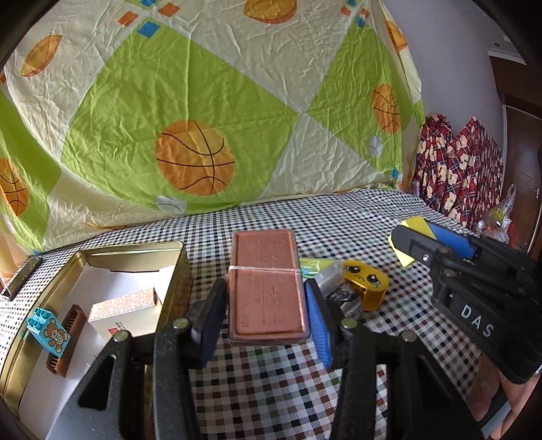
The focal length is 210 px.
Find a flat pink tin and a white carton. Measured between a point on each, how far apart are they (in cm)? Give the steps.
Flat pink tin: pixel (266, 284), depth ≈ 11.3 cm
White carton: pixel (125, 312), depth ≈ 14.2 cm
Difference in the image plane ≈ 13.0 cm
Depth difference = 14.2 − 11.3 = 2.9 cm
Distance = √(difference in the image plane² + depth difference²) = √(13.0² + 2.9²) = 13.3 cm
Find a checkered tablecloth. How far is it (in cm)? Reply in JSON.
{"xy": [271, 389], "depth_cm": 12.9}
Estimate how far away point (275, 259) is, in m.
0.12
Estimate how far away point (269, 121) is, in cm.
38.6
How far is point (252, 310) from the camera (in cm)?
10.2
